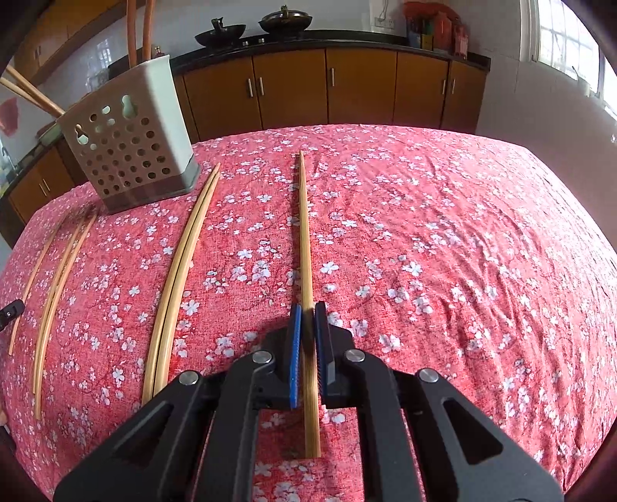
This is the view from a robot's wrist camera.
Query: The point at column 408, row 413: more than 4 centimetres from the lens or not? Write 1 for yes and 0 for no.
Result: 1
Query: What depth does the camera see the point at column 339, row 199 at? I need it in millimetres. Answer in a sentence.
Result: The point at column 339, row 199 lies at roughly 199 millimetres from the camera.
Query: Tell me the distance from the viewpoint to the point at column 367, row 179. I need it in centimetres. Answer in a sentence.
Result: The estimated depth of the point at column 367, row 179 from the camera is 21.9 centimetres.
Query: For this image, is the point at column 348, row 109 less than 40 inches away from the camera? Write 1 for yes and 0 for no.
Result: 0
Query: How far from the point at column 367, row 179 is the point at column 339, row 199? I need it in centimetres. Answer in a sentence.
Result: Going straight from the point at column 339, row 199 to the point at column 367, row 179 covers 4.5 centimetres.
